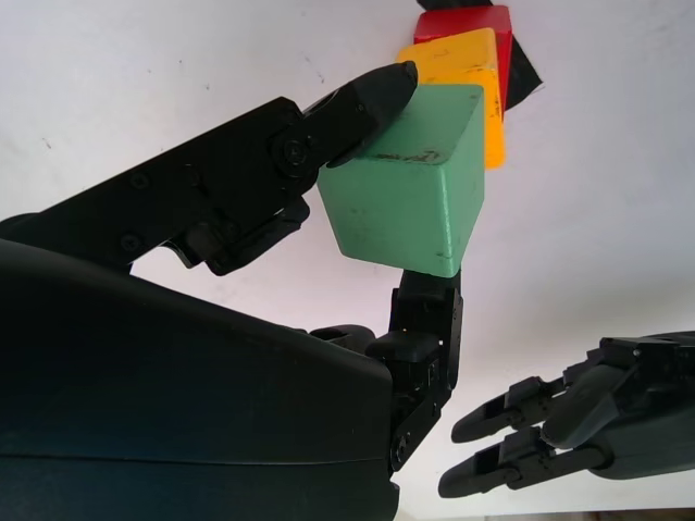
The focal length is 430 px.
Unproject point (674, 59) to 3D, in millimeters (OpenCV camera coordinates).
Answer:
(177, -109, 226)

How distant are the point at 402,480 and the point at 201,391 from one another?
2.227 ft

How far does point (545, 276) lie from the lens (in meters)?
0.34

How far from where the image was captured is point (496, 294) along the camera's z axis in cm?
36.3

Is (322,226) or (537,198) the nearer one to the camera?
(537,198)

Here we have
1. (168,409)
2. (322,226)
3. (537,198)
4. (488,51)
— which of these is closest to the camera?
(168,409)

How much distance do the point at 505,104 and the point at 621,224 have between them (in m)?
0.12

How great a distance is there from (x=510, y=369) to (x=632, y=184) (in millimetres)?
220

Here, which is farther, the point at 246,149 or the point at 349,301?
the point at 349,301

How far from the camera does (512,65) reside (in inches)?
9.78

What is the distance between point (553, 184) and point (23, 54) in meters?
0.41

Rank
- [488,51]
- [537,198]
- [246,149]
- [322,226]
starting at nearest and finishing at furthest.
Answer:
[246,149] → [488,51] → [537,198] → [322,226]

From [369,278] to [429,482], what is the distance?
16.02 inches

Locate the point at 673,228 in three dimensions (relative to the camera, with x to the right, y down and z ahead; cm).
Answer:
(22.3, -2.2, 28.5)

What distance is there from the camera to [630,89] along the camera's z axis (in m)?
0.24

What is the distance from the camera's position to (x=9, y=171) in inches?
16.68

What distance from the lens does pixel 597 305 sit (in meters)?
0.34

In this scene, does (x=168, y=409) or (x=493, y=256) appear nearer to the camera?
(x=168, y=409)

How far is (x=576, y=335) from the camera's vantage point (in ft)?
1.22

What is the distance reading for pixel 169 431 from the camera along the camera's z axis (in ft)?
0.19

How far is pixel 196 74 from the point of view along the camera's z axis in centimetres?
30.8

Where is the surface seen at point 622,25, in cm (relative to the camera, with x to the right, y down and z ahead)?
(14.6, -12.5, 22.2)

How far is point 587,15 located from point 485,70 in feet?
0.34
